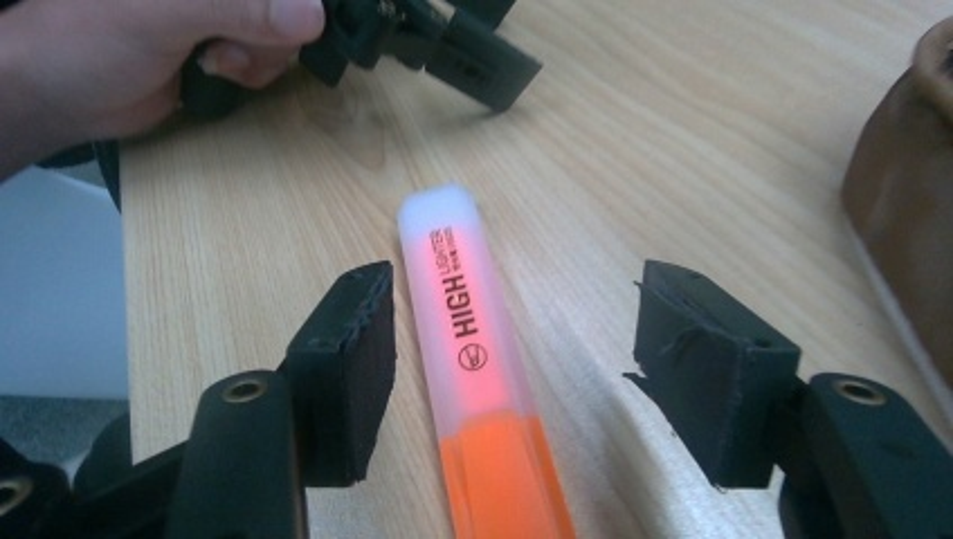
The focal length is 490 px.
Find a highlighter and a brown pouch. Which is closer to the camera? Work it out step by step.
Highlighter: at (504, 492), depth ≈ 10.2 cm
Brown pouch: at (897, 183), depth ≈ 12.5 cm
Compare the depths: 10.2 < 12.5
Closer: highlighter
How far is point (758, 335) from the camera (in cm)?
6.9
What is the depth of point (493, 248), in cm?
15.9
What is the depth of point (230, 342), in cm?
15.0
